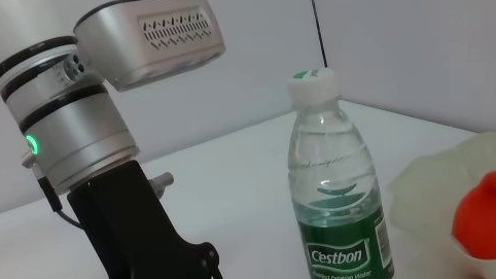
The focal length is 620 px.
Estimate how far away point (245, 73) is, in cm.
98.1
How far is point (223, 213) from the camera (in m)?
0.680
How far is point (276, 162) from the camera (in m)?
0.805
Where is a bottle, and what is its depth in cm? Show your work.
Location: (340, 202)
Endpoints: (294, 211), (380, 190)
Size in pixels = sqrt((380 - 294)^2 + (211 - 190)^2) = 89 px
True size: about 5.9 cm
Depth = focal length * true size / size in pixels = 620 * 5.9 / 89 = 41.1 cm
